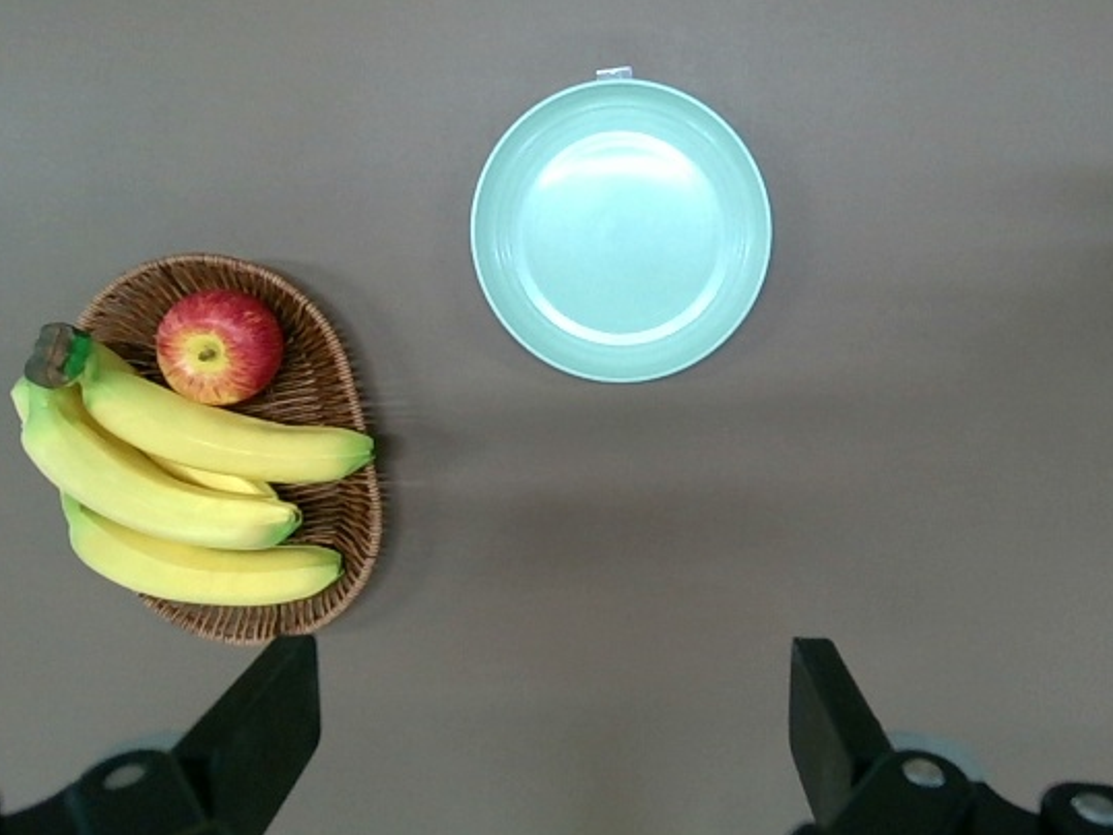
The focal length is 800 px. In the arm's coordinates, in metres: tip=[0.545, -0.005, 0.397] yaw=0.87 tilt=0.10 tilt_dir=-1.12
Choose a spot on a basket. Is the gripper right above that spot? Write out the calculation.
Basket: at (333, 406)
Going straight down, the gripper lands at: (614, 342)
Offset right in the picture ≈ -0.193 m
Offset up in the picture ≈ -0.039 m
Picture right, in the arm's axes = (cos(yaw), sin(yaw)) = (cos(0.87), sin(0.87)) = (0.645, 0.764)
Picture up, in the arm's axes = (-sin(yaw), cos(yaw)) = (-0.764, 0.645)
Move = offset right × picture right + offset up × picture up = -0.193 × (0.645, 0.764) + (-0.039) × (-0.764, 0.645) = (-0.095, -0.173) m
New position = tip + move = (0.545, -0.005) + (-0.095, -0.173) = (0.450, -0.178) m
Distance to move = √((-0.095)² + (-0.173)²) = 0.197 m
Lined up (within 0.02 m)? 0.197 ≥ 0.02, so no
